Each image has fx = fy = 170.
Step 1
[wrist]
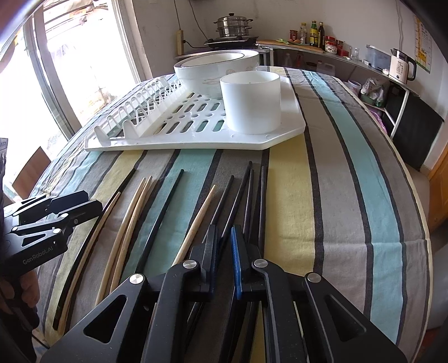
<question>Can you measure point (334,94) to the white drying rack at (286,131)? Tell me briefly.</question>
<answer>249 millimetres or so.</answer>
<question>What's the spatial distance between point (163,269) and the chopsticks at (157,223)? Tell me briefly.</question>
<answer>My estimate is 41 millimetres.</answer>
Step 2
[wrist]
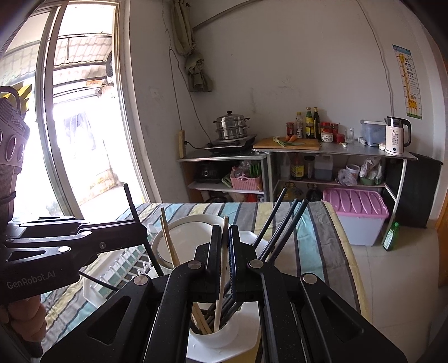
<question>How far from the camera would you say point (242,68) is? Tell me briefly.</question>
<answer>Roughly 1283 millimetres from the viewpoint.</answer>
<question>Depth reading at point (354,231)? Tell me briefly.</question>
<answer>Estimated at 928 millimetres.</answer>
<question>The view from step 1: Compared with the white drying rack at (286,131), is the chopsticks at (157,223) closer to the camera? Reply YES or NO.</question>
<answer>YES.</answer>
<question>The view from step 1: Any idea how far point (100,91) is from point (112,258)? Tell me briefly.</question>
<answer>3957 millimetres or so.</answer>
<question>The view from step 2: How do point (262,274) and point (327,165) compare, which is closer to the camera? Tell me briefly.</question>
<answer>That's point (262,274).</answer>
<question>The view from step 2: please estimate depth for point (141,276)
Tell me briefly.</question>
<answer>The depth is 66 millimetres.</answer>
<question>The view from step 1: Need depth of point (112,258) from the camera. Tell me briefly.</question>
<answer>Its depth is about 122 millimetres.</answer>
